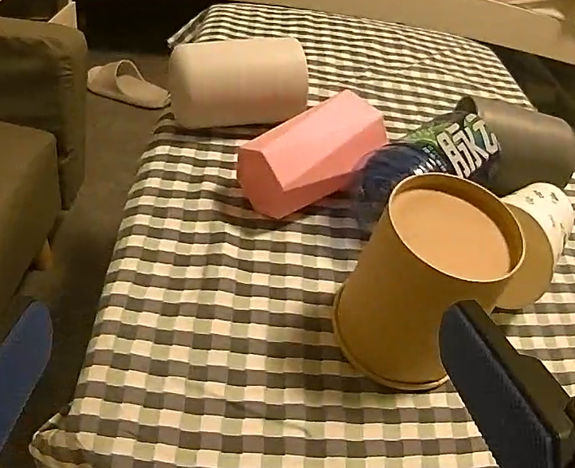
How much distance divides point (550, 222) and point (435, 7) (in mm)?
1214

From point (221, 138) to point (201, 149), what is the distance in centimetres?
2.3

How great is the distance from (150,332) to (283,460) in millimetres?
98

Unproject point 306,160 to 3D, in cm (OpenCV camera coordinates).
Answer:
(1.2, -4.6, 30.7)

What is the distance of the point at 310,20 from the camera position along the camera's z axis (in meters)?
0.58

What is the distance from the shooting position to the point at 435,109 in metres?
0.47

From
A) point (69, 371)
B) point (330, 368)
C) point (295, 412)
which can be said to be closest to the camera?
point (295, 412)

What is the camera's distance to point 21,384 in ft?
0.29

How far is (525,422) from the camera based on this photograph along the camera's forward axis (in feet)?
0.24

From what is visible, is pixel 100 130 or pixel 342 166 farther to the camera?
pixel 100 130

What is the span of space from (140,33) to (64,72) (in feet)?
3.36

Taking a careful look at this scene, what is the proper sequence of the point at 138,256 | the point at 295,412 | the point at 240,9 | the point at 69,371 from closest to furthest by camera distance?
the point at 295,412, the point at 138,256, the point at 240,9, the point at 69,371

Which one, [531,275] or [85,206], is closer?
[531,275]

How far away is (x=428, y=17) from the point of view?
1.29 metres

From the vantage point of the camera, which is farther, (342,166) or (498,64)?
(498,64)

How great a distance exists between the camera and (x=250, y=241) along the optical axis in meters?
0.32

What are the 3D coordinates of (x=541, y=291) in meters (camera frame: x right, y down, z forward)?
(0.156, 0.039, 0.274)

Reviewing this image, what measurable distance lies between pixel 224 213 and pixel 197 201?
2.1 centimetres

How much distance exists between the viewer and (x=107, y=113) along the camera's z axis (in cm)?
122.8

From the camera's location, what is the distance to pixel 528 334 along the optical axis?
0.955 feet

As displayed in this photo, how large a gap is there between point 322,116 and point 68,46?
507mm

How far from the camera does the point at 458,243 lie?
0.23 meters

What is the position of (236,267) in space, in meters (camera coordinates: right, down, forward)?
(-0.031, 0.020, 0.296)
